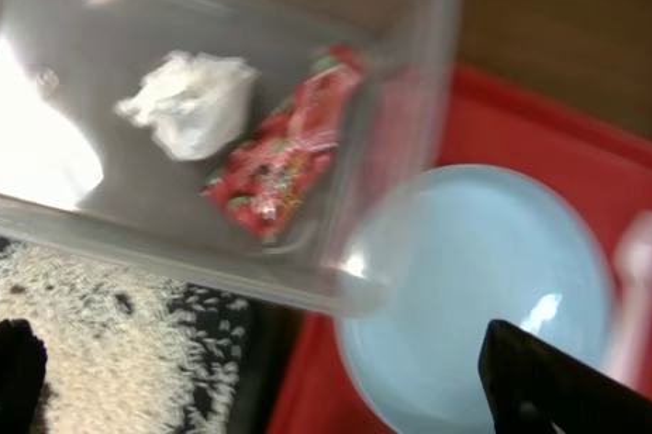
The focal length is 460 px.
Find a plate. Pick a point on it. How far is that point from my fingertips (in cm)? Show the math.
Where the fingertips would meet: pixel (258, 343), depth ≈ 9.5 cm
Plate: pixel (507, 264), depth ≈ 31.6 cm
Forward = object depth - fingertip depth = 31.6 - 9.5 = 22.1 cm
Right of the fingertips ≈ 17.1 cm
Down from the fingertips ≈ 2.4 cm
Distance = √(forward² + right² + down²) = √(22.1² + 17.1² + 2.4²) = 28.0 cm
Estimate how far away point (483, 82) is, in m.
0.32
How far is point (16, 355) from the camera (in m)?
0.09
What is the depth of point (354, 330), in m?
0.29
